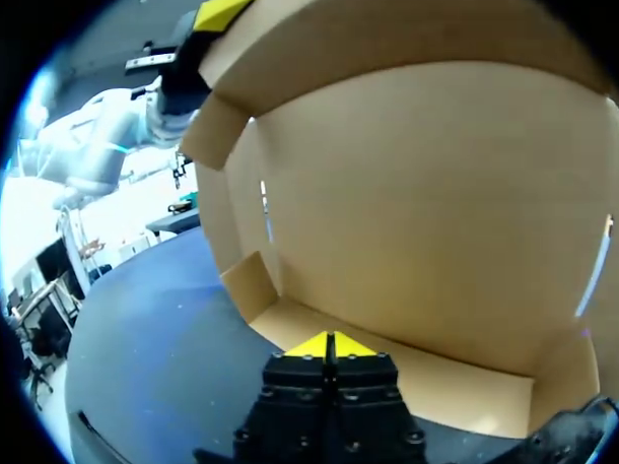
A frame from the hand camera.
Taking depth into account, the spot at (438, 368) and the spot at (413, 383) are 17 millimeters apart.
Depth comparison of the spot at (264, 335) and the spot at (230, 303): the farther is the spot at (230, 303).
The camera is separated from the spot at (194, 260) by 314 millimeters.
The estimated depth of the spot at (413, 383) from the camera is 75 millimeters.
